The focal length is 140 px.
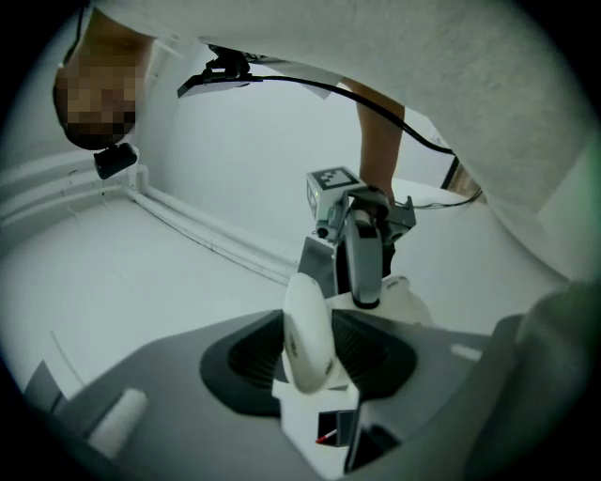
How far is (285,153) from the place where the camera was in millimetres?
836

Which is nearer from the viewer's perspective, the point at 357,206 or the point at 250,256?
the point at 357,206

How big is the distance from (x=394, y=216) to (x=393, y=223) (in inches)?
0.42

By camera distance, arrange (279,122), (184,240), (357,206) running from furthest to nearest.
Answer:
(184,240), (279,122), (357,206)

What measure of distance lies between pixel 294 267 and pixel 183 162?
4.334 ft

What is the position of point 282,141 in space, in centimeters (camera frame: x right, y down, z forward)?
(-12.8, -64.5, 80.4)

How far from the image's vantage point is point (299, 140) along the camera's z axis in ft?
2.592

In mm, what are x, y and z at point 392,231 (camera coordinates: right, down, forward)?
(124, -12, 174)

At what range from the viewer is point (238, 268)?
2.934 feet

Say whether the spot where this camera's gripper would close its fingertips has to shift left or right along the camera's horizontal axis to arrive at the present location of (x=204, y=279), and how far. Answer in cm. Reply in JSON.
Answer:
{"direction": "left", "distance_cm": 57.1}

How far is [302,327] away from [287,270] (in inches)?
32.00

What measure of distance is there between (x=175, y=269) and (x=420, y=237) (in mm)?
1176

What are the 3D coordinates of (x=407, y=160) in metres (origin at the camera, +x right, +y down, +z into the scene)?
(0.651, -0.499, 0.687)

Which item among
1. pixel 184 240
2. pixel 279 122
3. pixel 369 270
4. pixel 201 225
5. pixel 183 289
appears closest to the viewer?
pixel 369 270

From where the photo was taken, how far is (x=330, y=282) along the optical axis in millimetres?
687

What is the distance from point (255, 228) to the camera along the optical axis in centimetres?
108.5

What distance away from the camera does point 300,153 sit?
82.6 cm

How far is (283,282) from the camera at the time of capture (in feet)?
3.019

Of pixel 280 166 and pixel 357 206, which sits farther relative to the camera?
pixel 280 166

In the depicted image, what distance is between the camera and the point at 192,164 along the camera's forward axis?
92.3cm

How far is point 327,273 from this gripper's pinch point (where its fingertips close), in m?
0.648

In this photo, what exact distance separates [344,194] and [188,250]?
1.054 metres

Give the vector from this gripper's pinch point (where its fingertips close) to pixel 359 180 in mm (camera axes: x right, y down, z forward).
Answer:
(72, -137, 72)

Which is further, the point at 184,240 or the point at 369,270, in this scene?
the point at 184,240

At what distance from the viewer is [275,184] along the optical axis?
3.060 ft

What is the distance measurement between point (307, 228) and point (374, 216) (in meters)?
0.870

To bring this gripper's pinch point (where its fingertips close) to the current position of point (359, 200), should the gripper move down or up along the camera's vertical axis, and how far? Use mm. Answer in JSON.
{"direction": "up", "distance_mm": 102}
